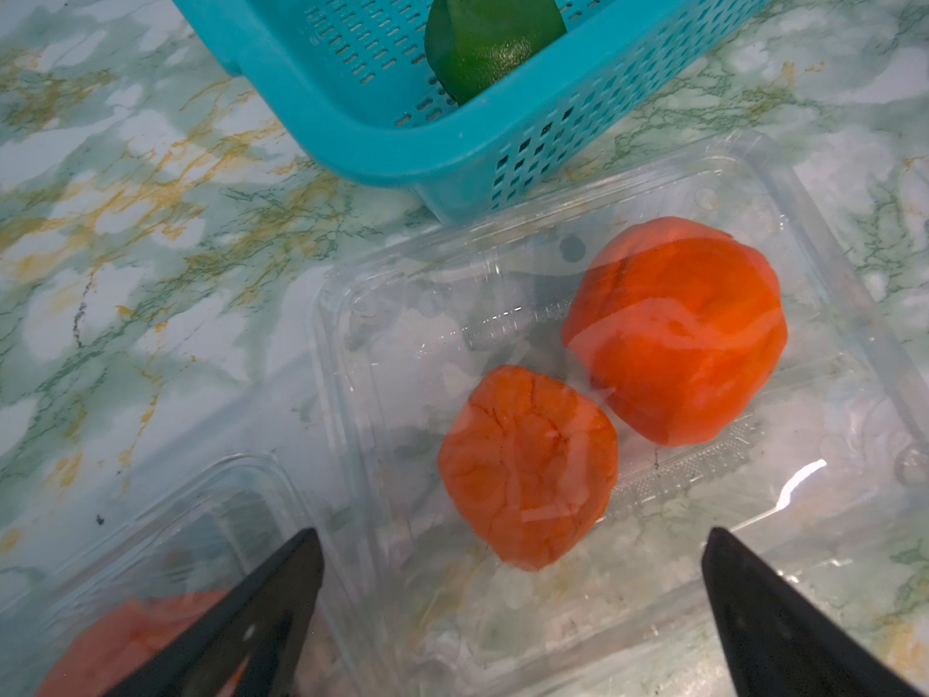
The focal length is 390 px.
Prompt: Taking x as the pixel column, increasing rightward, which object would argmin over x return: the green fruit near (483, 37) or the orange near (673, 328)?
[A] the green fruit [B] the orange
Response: [A]

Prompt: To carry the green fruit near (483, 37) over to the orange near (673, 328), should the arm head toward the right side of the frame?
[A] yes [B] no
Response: [A]

